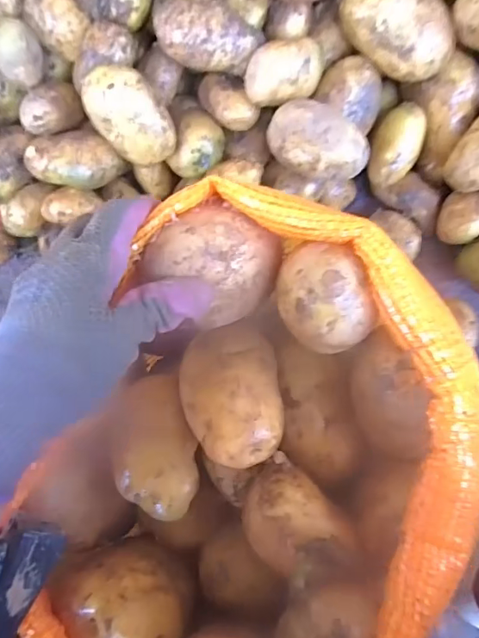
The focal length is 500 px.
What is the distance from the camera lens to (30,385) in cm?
21.4

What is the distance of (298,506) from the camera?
273 mm

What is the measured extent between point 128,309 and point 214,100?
15.50 inches

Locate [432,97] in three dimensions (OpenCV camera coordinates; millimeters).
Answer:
(205, -234, 571)

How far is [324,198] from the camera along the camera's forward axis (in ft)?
2.05

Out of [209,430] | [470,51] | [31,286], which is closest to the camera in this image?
[31,286]

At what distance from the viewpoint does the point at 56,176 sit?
0.59m

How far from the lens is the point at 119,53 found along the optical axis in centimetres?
53.8

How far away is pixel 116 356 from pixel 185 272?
0.06m

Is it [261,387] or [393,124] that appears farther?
[393,124]

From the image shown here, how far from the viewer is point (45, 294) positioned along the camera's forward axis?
0.23m

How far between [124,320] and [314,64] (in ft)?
1.36

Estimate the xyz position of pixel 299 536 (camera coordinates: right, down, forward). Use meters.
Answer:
(0.033, 0.120, 0.266)

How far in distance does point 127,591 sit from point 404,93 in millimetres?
555

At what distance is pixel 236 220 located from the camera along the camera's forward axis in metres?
0.28

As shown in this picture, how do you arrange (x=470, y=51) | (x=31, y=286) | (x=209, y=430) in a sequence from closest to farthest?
(x=31, y=286) < (x=209, y=430) < (x=470, y=51)

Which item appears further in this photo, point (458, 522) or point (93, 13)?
point (93, 13)

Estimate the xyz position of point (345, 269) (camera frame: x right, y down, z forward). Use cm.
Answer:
(5.2, -2.4, 25.6)

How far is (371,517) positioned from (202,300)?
6.27 inches

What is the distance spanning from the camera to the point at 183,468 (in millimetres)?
293

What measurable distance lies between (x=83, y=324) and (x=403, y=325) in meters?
0.15

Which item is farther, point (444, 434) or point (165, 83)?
point (165, 83)

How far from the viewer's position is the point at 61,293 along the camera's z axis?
0.752ft
